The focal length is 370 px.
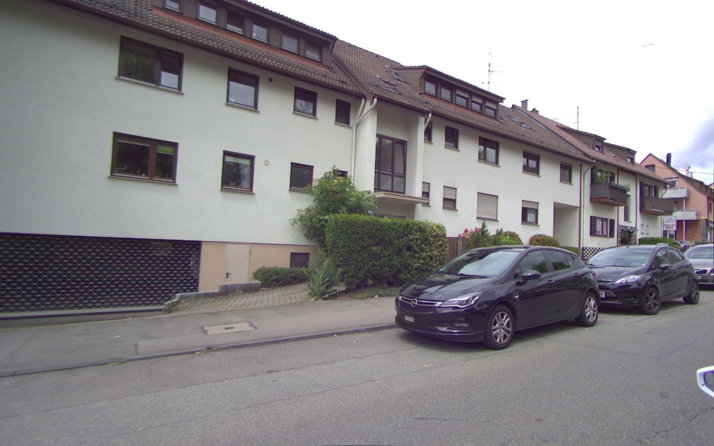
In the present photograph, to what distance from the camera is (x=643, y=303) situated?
7750 mm

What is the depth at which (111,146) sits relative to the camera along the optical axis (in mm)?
10420

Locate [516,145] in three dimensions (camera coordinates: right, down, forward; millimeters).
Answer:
(8600, -4206, 20087)

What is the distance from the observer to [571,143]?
24245mm

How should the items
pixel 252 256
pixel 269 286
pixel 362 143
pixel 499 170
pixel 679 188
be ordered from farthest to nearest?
pixel 679 188, pixel 499 170, pixel 362 143, pixel 252 256, pixel 269 286

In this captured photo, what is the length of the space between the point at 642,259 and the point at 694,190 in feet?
178

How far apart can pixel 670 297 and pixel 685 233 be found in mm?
51359

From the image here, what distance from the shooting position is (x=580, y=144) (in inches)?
996

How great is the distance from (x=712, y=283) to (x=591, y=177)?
13493mm

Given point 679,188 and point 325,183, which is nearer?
point 325,183

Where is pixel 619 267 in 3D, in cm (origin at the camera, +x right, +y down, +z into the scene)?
(567, 88, 798)

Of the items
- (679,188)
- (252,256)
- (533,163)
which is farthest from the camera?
(679,188)

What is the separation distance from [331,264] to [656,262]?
754 cm

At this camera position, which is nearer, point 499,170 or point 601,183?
point 499,170

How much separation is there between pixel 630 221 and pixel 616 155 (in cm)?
507

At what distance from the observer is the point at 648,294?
309 inches

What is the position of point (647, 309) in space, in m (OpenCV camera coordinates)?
(5.96, 1.68, 7.59)

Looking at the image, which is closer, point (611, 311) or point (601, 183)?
point (611, 311)

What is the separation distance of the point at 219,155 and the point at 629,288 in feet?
38.1

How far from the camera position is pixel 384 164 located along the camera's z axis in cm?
1717

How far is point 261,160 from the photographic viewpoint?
12647 millimetres

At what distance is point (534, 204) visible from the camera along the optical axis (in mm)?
21074

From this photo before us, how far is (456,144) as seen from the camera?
688 inches
